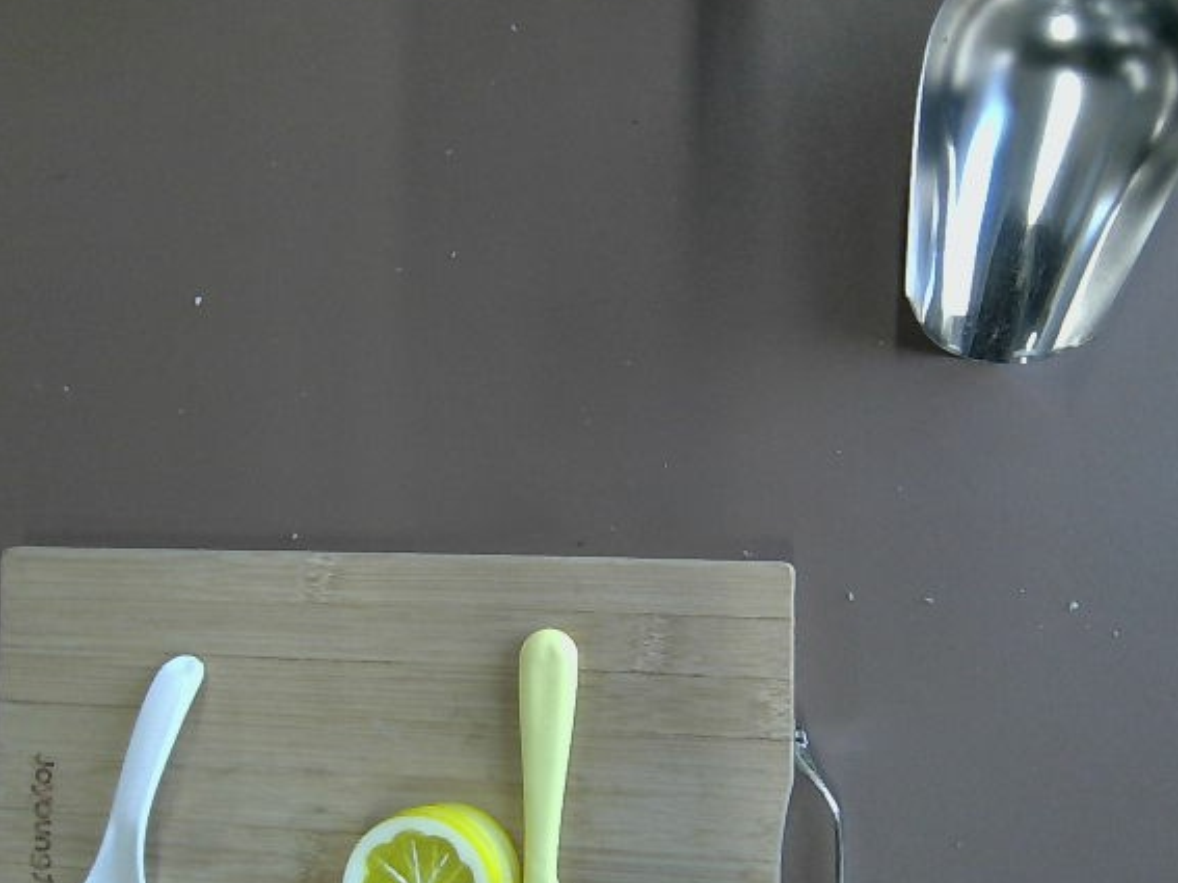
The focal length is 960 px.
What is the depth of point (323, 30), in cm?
40.4
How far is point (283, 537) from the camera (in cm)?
40.0
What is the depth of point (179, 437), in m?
0.41
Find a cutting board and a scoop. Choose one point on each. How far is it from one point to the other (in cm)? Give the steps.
Cutting board: pixel (358, 701), depth: about 37.5 cm
Scoop: pixel (1064, 94), depth: about 33.8 cm
Offset across the image: about 34.1 cm
Depth offset = 37.5 - 33.8 = 3.7 cm
Straight-line distance = sqrt(offset across the image^2 + depth offset^2) = sqrt(34.1^2 + 3.7^2) = 34.3 cm
